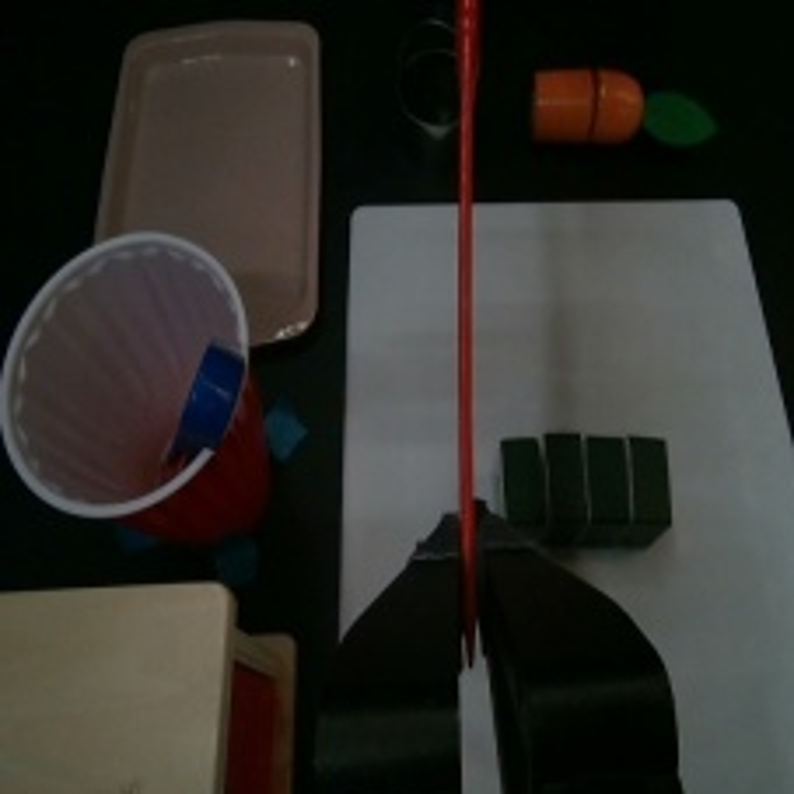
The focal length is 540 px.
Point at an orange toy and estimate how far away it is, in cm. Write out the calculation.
Pixel: (589, 99)
Edge pixels: (533, 104), (645, 104)
Size in the image = 645 − 533 = 112 px
Physical size ≈ 7.6 cm
Depth = focal length × physical size / size in the image = 540 × 7.6 / 112 = 36.6 cm
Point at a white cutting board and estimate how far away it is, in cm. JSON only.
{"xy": [701, 351], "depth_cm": 33.0}
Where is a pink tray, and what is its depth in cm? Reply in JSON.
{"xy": [208, 127], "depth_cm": 38.7}
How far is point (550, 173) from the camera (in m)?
0.38
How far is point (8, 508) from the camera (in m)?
0.31
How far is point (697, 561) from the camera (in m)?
0.29
